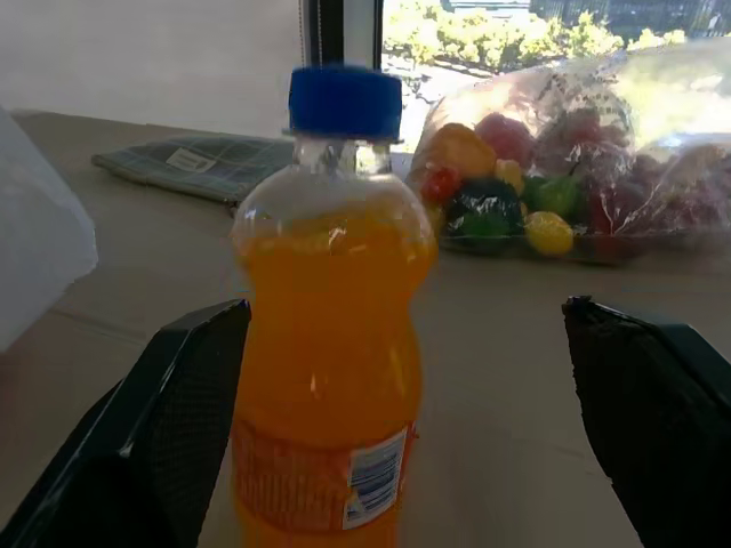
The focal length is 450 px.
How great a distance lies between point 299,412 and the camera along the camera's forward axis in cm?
11.7

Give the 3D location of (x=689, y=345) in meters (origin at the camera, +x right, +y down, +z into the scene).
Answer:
(0.051, 0.011, 0.068)

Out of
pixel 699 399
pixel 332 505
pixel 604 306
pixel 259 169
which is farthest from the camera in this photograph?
pixel 259 169

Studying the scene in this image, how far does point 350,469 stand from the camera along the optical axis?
12.2 cm

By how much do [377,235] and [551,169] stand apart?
0.30 metres

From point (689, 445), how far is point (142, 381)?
7.7 centimetres

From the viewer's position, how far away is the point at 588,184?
13.38 inches

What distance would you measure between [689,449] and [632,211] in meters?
0.31

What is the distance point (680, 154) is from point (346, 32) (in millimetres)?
559

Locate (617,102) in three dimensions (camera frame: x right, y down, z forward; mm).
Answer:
(218, -144, 375)

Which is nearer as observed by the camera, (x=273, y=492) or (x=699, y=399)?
(x=699, y=399)

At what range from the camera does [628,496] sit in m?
0.07

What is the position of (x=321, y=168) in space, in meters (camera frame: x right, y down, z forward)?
(-0.009, -0.026, 0.110)

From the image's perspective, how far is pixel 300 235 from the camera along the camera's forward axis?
10.6 cm

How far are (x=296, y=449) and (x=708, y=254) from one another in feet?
1.15

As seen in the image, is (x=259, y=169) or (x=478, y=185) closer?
(x=478, y=185)

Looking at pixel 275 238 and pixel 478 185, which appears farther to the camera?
pixel 478 185

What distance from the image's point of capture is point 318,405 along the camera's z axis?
4.57 inches

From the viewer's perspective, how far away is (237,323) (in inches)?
3.70

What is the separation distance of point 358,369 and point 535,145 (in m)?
0.33

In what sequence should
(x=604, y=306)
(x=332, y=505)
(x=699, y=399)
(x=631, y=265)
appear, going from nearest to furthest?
1. (x=699, y=399)
2. (x=604, y=306)
3. (x=332, y=505)
4. (x=631, y=265)

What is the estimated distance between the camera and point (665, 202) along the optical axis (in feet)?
1.06

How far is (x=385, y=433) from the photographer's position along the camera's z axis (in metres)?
0.12
